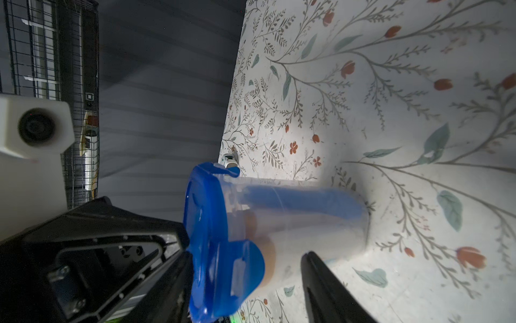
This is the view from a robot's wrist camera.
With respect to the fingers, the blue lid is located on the left.
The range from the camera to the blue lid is 3.2 inches.
